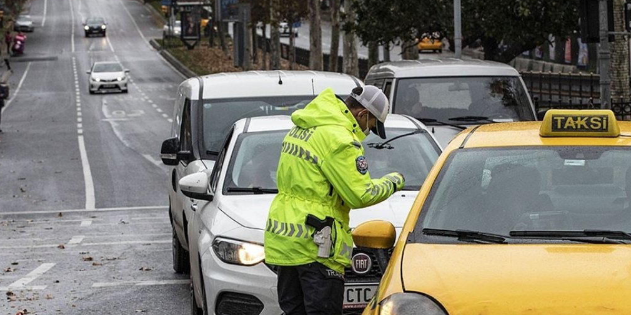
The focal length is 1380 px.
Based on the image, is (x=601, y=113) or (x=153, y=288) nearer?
(x=601, y=113)

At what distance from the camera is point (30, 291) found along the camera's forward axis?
12543mm

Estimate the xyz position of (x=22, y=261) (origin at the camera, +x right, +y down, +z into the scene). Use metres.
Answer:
(-3.17, 1.13, 14.94)

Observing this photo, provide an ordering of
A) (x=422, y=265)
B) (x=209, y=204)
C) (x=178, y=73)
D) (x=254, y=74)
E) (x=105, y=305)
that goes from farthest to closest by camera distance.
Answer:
1. (x=178, y=73)
2. (x=254, y=74)
3. (x=105, y=305)
4. (x=209, y=204)
5. (x=422, y=265)

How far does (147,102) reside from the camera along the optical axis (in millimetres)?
54443

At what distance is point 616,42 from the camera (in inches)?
1025

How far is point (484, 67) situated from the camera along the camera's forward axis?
16661 mm

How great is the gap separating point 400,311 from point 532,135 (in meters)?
1.70

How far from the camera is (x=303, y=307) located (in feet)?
22.6

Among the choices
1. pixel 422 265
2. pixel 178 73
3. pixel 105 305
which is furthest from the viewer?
pixel 178 73

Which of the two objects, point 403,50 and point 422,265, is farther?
point 403,50

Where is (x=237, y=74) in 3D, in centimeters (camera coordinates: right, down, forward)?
(-81, -86, 1430)

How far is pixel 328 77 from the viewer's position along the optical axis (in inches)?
544

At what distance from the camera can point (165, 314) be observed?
10977 millimetres

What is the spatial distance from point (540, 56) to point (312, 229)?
65.0 m

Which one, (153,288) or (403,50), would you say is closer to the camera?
(153,288)

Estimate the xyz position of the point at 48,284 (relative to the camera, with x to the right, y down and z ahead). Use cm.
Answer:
(-251, 120, 1299)

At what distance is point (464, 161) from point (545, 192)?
0.45 m

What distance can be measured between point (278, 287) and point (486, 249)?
1.53m

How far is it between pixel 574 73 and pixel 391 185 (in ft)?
153

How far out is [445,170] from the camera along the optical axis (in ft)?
21.2

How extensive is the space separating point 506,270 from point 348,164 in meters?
1.48

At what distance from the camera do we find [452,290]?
17.2ft
